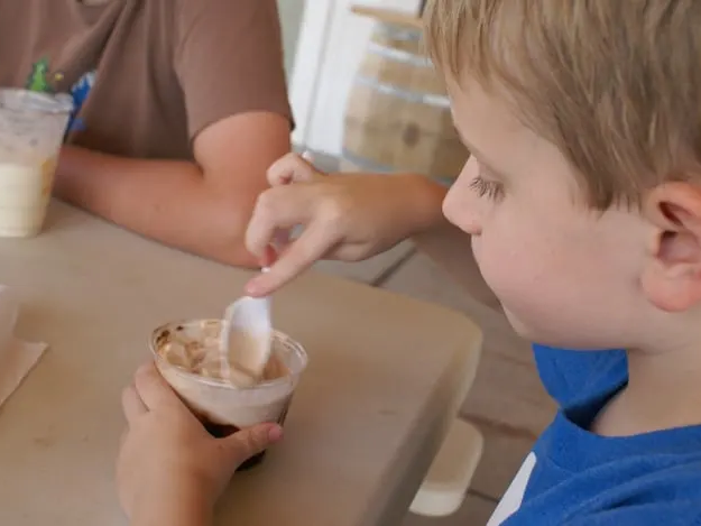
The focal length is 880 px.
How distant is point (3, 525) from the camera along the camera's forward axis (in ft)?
1.61

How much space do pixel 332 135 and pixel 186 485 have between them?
2999mm

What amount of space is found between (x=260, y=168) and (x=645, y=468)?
589mm

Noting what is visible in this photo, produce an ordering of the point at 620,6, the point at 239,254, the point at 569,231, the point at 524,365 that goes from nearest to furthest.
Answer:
1. the point at 620,6
2. the point at 569,231
3. the point at 239,254
4. the point at 524,365

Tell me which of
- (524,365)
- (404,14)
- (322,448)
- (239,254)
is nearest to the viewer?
(322,448)

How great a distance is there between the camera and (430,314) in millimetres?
847

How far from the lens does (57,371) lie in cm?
64

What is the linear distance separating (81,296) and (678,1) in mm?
527

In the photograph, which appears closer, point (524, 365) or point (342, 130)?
point (524, 365)

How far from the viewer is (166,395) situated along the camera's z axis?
573mm

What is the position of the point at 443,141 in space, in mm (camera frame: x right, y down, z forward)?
(290, -378, 2729)

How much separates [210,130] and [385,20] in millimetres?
1939

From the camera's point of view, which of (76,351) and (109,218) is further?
(109,218)

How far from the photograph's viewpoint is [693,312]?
0.50 meters

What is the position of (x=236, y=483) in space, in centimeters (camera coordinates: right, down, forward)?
(-7, 14, 56)

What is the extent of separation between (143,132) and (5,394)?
57 centimetres

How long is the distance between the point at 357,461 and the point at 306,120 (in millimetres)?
2953

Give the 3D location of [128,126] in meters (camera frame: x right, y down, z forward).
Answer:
(-0.28, -0.17, 1.11)

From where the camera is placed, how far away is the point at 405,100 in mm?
2757

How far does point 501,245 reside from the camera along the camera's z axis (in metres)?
0.54

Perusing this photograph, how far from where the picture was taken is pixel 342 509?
0.55 m

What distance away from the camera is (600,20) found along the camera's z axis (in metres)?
0.43

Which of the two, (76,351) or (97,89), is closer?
(76,351)
